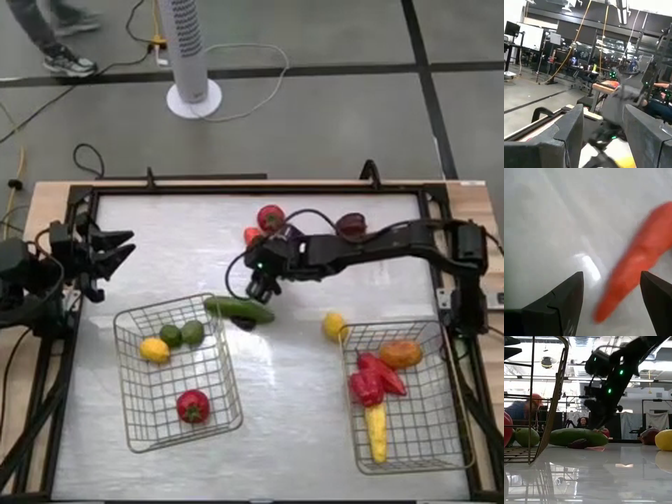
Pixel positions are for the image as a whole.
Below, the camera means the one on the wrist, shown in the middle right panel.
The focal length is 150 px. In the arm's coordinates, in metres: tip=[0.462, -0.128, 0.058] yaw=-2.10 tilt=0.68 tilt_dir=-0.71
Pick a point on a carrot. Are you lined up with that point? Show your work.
Carrot: at (640, 261)
Spot straight below the gripper: (597, 286)
Offset right in the image ~ 0.039 m
Offset up in the image ~ 0.023 m
Image right, in the arm's axes = (cos(yaw), sin(yaw)) = (cos(-2.10), sin(-2.10)) = (-0.505, -0.863)
Image up, in the arm's axes = (-sin(yaw), cos(yaw)) = (0.863, -0.505)
Move = offset right * image right + offset up * image up = 0.039 * (-0.505, -0.863) + 0.023 * (0.863, -0.505) = (0.000, -0.045) m
Goal = tip + move = (0.462, -0.128) + (0.000, -0.045) = (0.462, -0.173) m
Distance to move = sqrt(0.000**2 + (-0.045)**2) = 0.045 m
Lined up (within 0.02 m)? 0.045 >= 0.02, so no
